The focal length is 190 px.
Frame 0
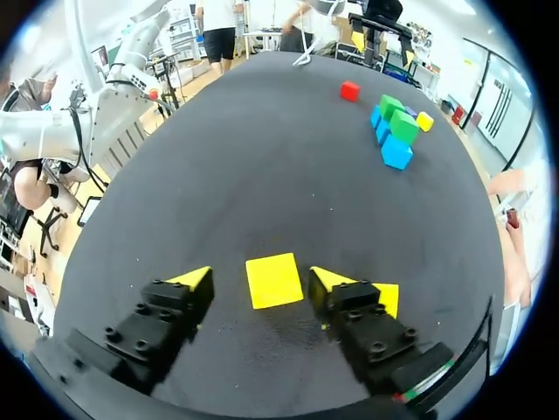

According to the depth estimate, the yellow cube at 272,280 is 9.9 cm from the camera.
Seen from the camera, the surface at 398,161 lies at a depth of 18.4 cm.
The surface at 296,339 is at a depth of 10.3 cm.
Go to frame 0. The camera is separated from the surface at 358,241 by 14.3 cm.
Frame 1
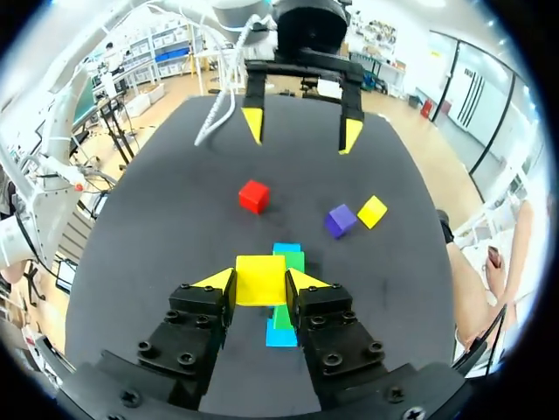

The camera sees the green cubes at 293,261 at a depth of 16.2 cm.
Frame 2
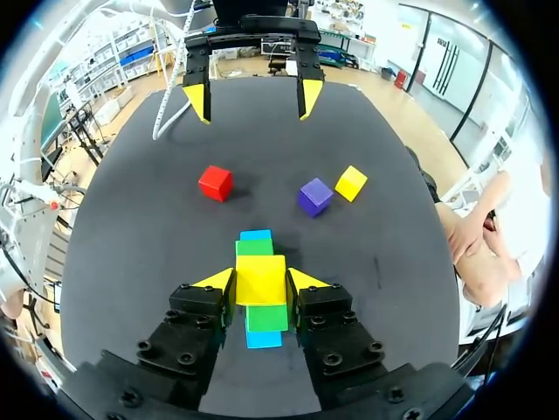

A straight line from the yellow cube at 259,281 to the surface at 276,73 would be 290.5 cm long.
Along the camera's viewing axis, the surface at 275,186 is 24.7 cm out.
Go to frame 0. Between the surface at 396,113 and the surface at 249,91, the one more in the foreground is the surface at 396,113.
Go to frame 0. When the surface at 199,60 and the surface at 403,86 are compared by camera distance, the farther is the surface at 199,60.
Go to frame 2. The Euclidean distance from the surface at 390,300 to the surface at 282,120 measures 34.5 cm.
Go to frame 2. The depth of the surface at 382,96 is 218.5 cm.
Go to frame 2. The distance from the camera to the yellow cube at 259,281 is 10.9 cm.
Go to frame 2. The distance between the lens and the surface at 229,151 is 28.0 cm.
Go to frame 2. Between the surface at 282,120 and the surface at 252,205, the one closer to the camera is the surface at 252,205.
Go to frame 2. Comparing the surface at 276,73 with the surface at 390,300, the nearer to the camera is the surface at 390,300.
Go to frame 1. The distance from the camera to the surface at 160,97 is 236.6 cm.
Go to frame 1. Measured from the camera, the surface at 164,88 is 272.4 cm away.
